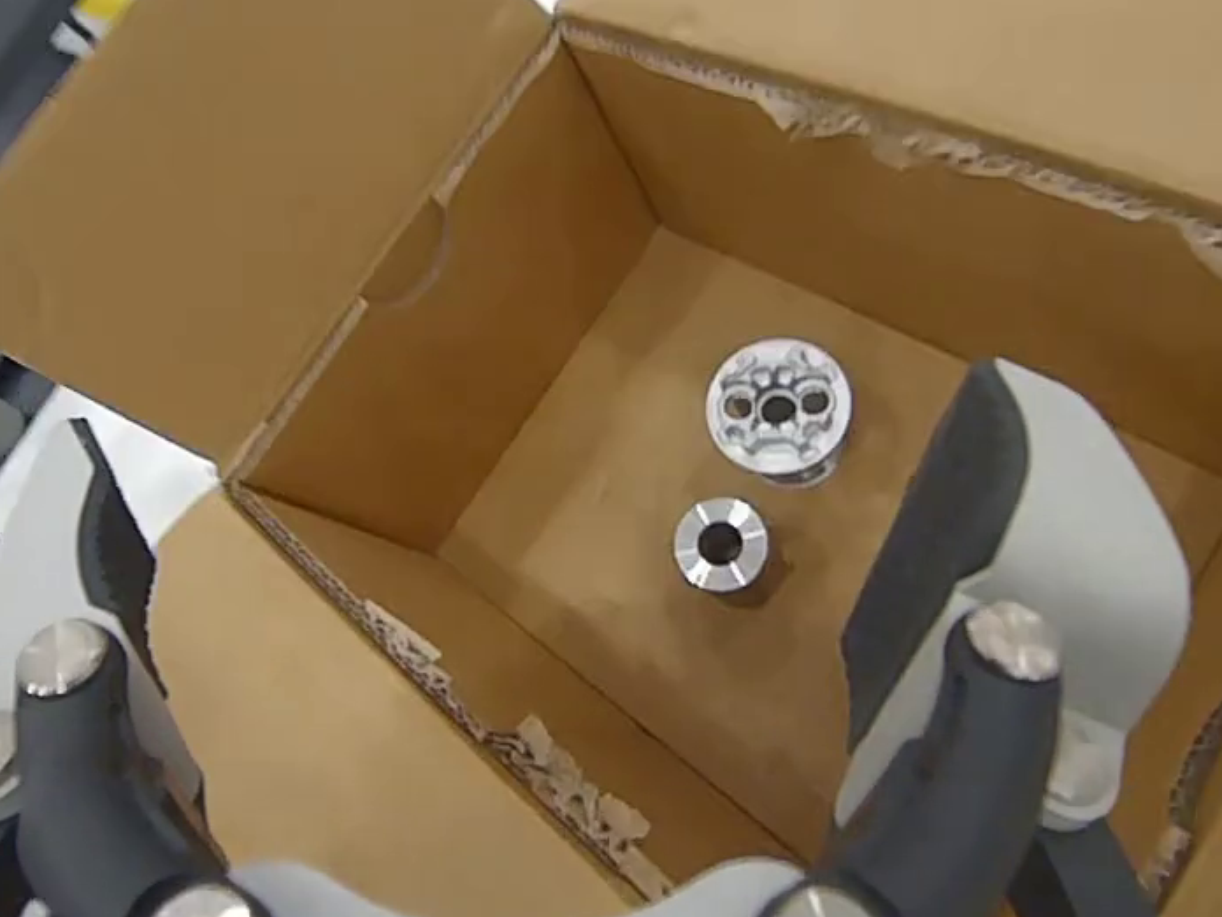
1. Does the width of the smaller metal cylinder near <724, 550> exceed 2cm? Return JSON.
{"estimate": true}
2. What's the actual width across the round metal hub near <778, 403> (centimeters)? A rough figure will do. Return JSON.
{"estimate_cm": 6}
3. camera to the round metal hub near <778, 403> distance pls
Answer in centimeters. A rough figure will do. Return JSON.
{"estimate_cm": 35}
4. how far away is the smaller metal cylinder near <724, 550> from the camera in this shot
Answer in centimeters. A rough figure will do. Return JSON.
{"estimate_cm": 35}
